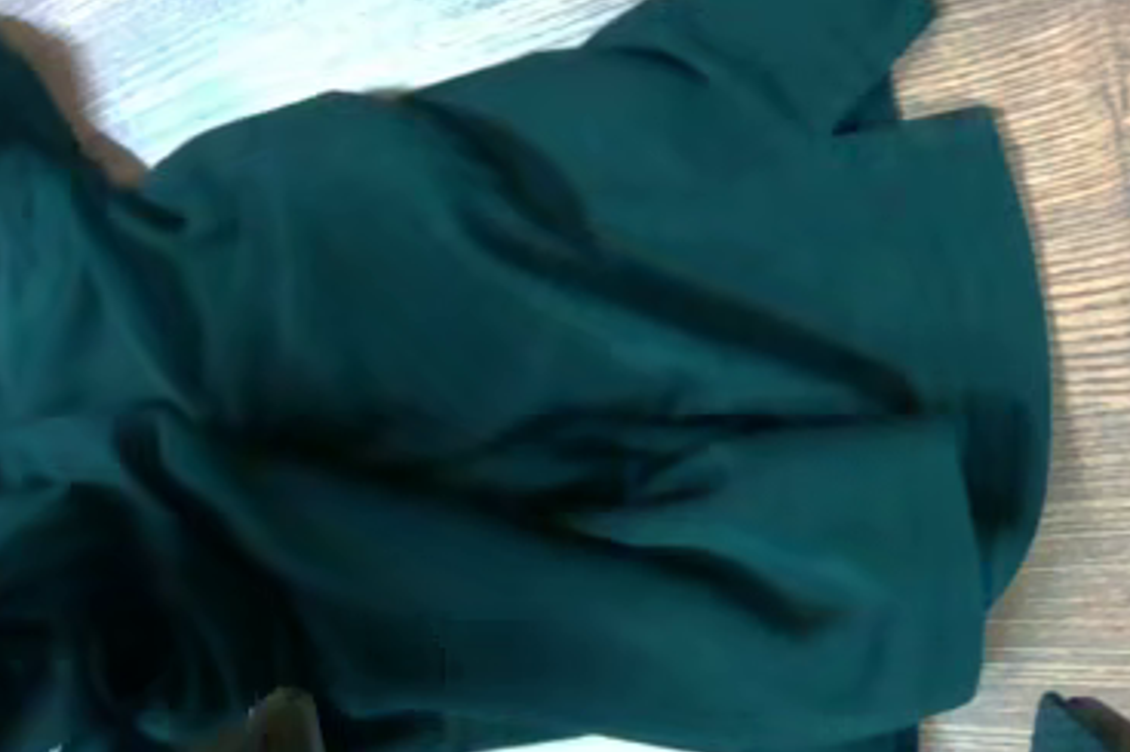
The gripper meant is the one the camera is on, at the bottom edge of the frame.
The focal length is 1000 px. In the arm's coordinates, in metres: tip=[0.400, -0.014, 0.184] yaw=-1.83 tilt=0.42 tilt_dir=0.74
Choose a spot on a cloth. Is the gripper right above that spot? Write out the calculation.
Cloth: pixel (486, 418)
Where the gripper would land: (950, 366)
Gap right in the image ~ -0.142 m
Gap up in the image ~ -0.027 m
Image right, in the arm's axes = (cos(yaw), sin(yaw)) = (cos(-1.83), sin(-1.83)) = (-0.256, -0.967)
Image up, in the arm's axes = (-sin(yaw), cos(yaw)) = (0.967, -0.256)
Move = gap right * image right + gap up * image up = -0.142 * (-0.256, -0.967) + (-0.027) * (0.967, -0.256) = (0.010, 0.144) m
Goal = tip + move = (0.400, -0.014) + (0.010, 0.144) = (0.410, 0.130) m
Distance to move = sqrt(0.010**2 + 0.144**2) = 0.144 m
Lined up (within 0.02 m)? 0.144 >= 0.02, so no
